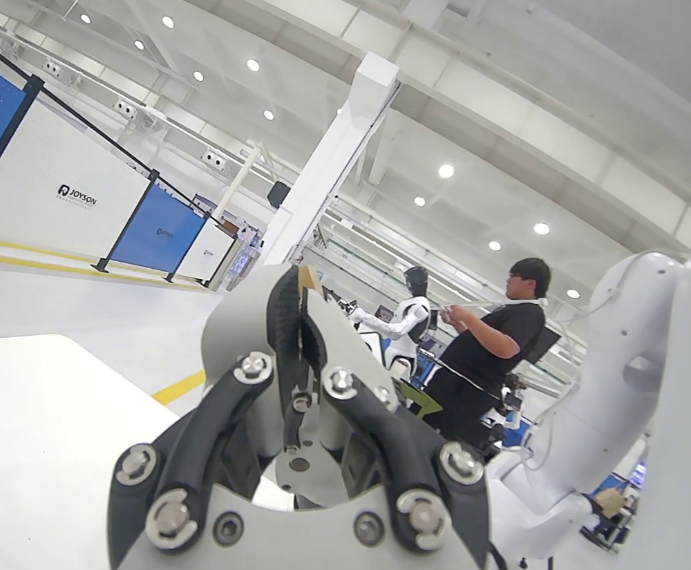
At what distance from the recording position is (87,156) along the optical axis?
2.27 metres

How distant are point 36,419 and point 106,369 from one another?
8.25 inches

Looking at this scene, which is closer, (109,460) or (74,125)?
(109,460)

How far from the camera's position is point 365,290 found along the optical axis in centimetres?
673.3

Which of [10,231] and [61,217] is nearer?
[10,231]

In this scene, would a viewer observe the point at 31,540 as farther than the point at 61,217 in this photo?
No

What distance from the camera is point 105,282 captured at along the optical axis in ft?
8.97

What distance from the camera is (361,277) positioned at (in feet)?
22.07

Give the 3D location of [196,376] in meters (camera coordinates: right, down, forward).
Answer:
(-1.104, 0.683, 2.327)

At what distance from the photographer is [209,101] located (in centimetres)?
650.5

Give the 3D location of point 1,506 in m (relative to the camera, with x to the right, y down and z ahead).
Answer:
(-0.336, 0.217, 0.257)

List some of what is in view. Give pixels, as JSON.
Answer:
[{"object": "key", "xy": [307, 274]}]

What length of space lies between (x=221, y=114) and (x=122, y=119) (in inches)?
73.75

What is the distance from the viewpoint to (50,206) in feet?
7.22

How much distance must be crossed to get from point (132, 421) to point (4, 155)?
2.33m

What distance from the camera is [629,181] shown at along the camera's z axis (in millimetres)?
4560

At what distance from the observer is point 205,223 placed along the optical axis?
442.1 cm

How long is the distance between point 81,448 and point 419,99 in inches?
224.56
